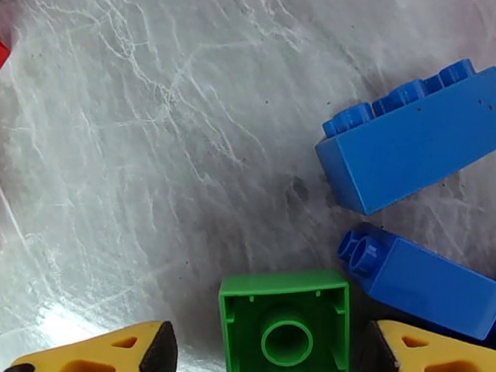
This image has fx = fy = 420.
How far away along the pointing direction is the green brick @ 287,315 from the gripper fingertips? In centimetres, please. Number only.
0.7
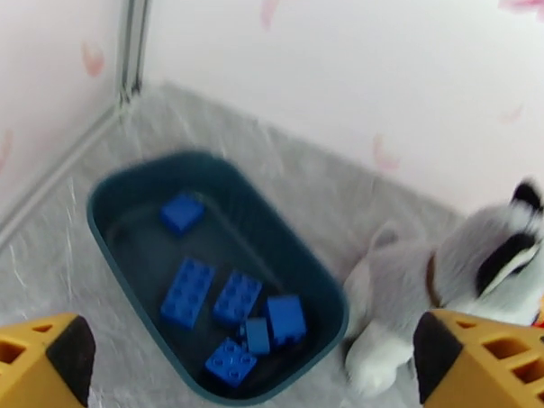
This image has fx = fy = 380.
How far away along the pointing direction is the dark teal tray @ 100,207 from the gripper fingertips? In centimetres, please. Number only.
21.5
